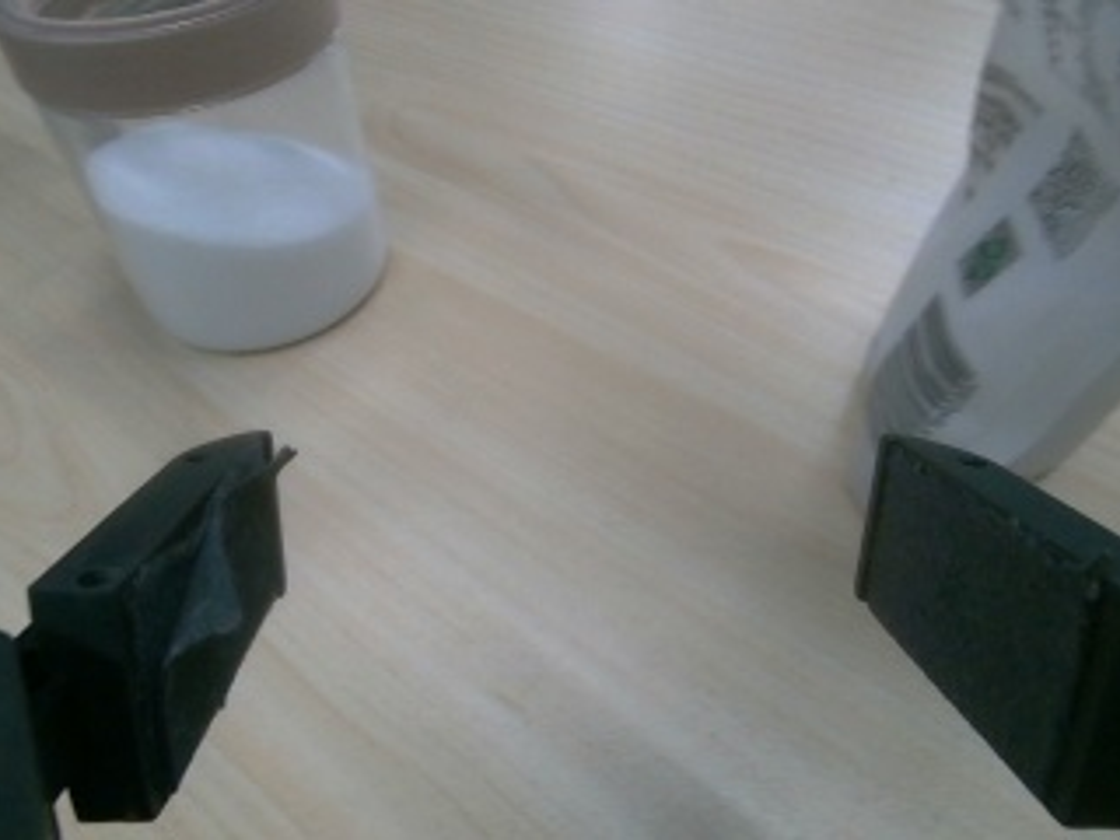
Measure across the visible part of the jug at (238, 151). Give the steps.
Real size ≈ 7.3 cm
Opposite edges: (84, 184), (358, 126)
Apparent size = sqrt((358 - 84)^2 + (184 - 126)^2) = 280 px
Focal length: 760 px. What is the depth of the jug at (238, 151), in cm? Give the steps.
Distance = focal length * real size / apparent size = 760 * 7.3 / 280 = 19.8 cm
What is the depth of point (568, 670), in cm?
16.0
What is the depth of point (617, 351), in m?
0.221
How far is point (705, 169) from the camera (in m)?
0.280
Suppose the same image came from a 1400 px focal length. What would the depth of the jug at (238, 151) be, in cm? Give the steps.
Distance = focal length * real size / apparent size = 1400 * 7.3 / 280 = 36.5 cm
